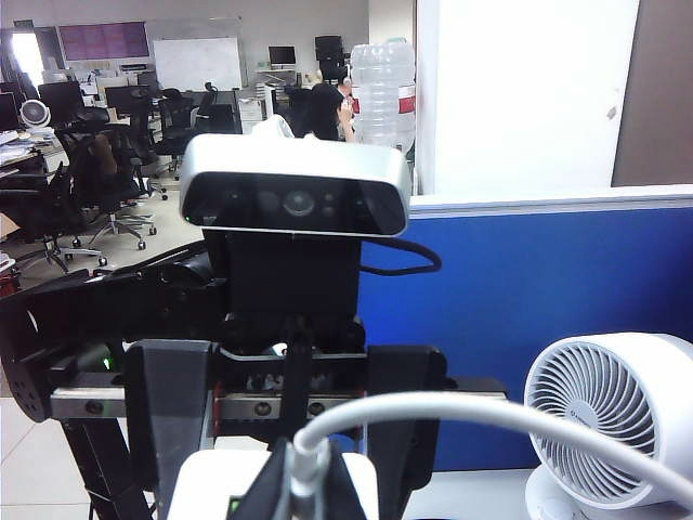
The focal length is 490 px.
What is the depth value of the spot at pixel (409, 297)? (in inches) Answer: 25.5
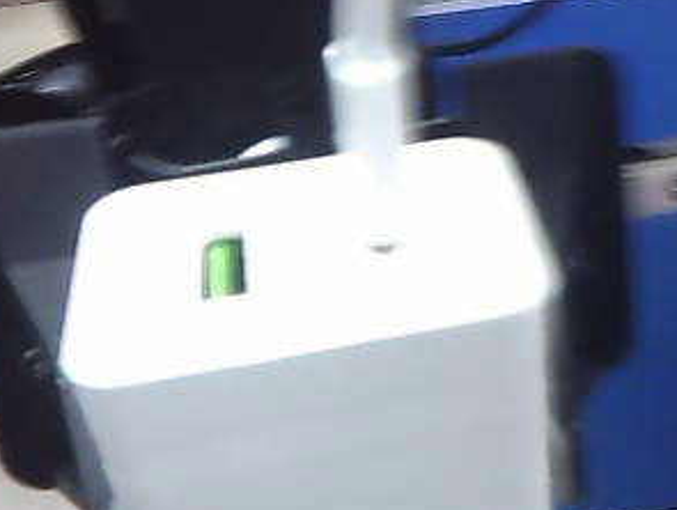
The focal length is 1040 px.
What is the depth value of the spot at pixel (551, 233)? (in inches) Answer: 7.2
